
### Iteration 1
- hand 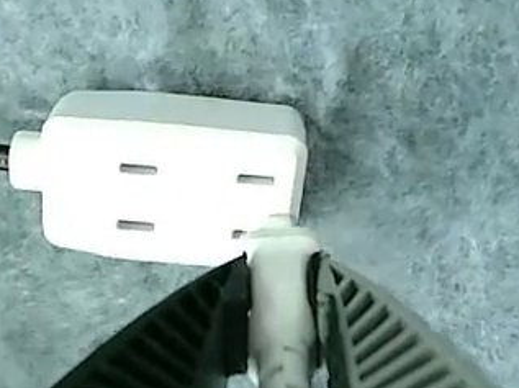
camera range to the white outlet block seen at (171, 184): 5.6 inches

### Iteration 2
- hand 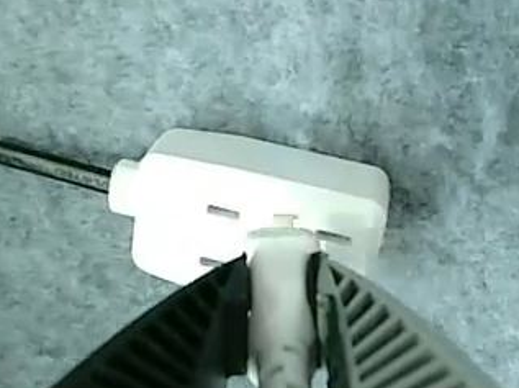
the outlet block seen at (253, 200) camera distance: 5.9 inches
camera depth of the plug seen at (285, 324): 4.9 inches
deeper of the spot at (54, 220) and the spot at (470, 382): The spot at (54, 220)
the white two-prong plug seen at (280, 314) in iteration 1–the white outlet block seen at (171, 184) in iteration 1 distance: 1.4 inches
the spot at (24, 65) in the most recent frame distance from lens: 6.7 inches
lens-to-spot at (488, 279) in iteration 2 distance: 6.4 inches
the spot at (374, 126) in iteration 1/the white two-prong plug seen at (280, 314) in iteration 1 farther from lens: The spot at (374, 126) in iteration 1
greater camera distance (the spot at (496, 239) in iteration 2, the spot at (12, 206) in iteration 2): The spot at (12, 206) in iteration 2
